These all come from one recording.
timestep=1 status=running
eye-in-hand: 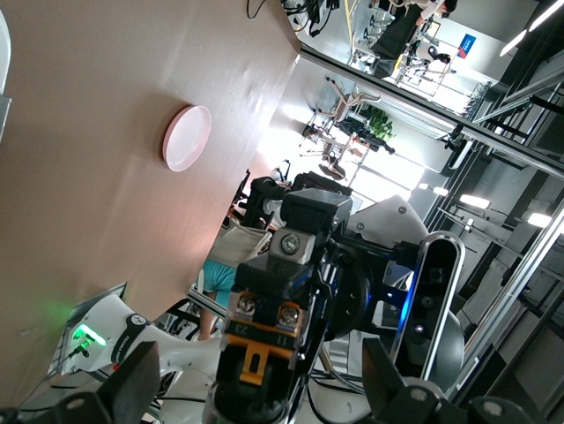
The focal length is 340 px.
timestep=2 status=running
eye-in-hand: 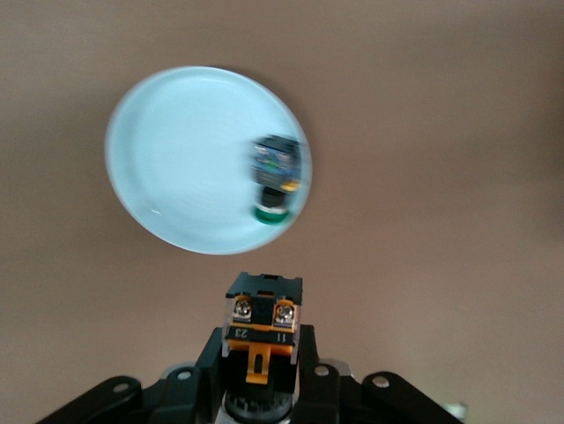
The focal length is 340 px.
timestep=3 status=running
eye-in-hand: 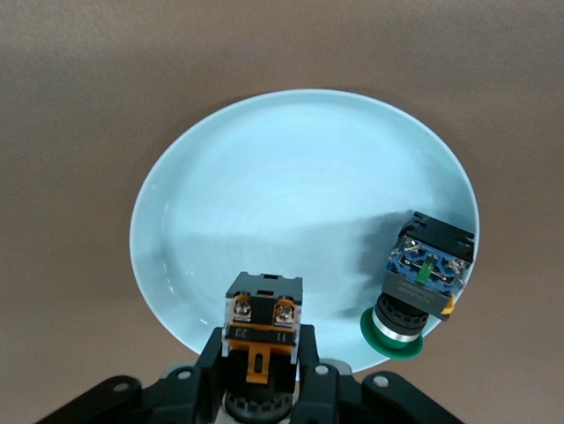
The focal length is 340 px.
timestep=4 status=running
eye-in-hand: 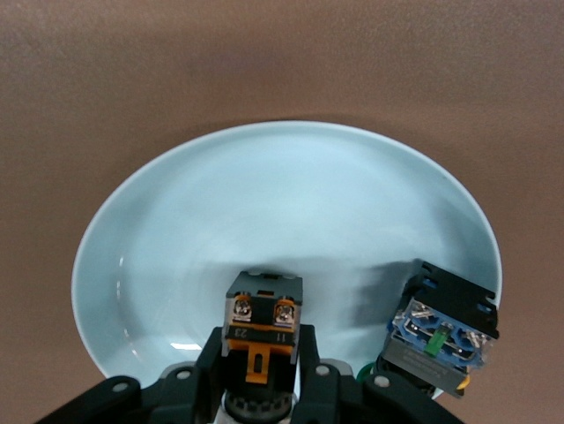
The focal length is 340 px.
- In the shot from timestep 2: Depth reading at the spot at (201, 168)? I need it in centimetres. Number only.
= 33.5
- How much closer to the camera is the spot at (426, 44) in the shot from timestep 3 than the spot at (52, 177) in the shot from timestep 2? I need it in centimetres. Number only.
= 18.5
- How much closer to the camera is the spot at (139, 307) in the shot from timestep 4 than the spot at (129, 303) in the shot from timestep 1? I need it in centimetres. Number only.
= 89.1
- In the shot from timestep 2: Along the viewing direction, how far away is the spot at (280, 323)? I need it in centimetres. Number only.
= 13.6
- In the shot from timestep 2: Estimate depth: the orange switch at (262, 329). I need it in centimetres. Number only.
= 13.5
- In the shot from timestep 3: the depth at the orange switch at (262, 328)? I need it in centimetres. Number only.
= 13.3
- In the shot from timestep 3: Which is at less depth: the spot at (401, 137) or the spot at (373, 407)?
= spot at (373, 407)
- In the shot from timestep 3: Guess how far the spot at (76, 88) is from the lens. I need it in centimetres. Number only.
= 15.8
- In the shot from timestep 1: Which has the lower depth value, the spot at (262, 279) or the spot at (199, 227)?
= spot at (262, 279)
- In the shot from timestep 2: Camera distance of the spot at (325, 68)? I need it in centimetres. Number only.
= 29.4
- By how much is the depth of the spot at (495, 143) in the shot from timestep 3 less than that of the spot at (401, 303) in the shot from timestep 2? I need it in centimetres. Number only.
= 25.4
